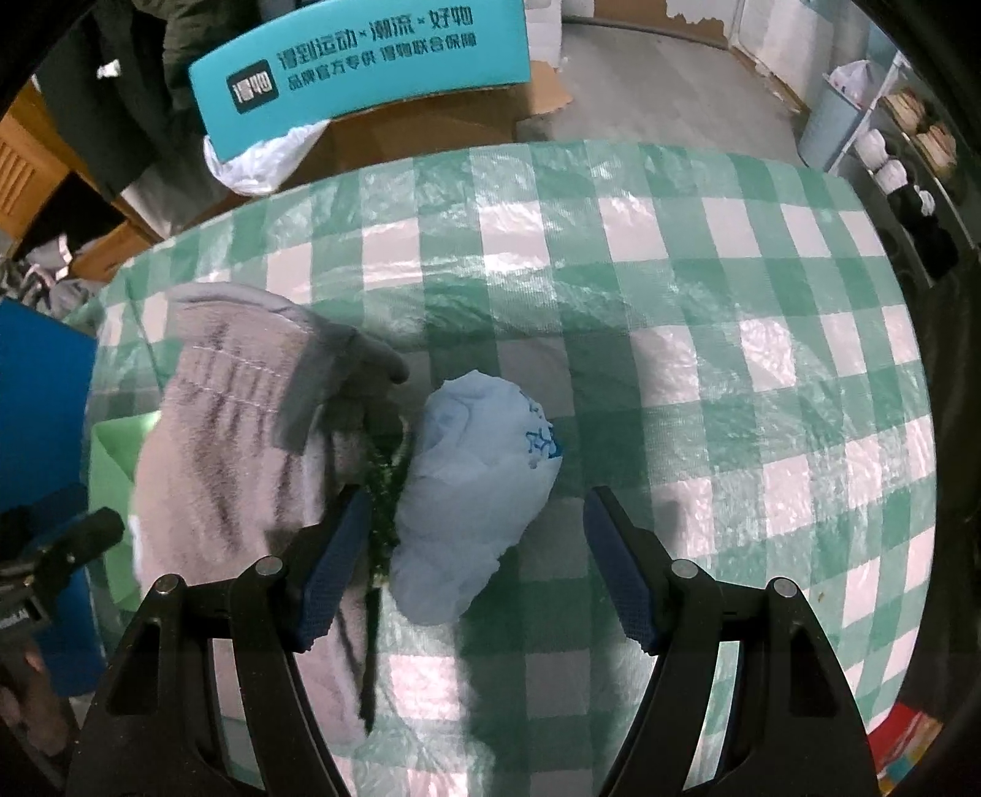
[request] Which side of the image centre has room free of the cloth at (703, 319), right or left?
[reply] Left
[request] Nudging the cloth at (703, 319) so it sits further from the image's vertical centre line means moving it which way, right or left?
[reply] Right
